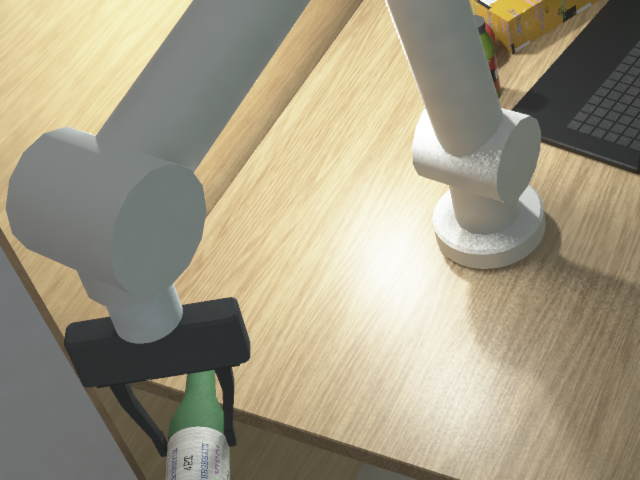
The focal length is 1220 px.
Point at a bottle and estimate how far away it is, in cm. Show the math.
Location: (198, 433)
Edges: (169, 425), (223, 425)
Apparent size = 223 - 169 = 54 px
Real size ~ 5.3 cm
Depth = focal length * real size / apparent size = 1220 * 5.3 / 54 = 119.7 cm
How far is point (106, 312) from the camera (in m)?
1.602
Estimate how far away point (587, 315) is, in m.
1.461
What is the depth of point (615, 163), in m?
1.612
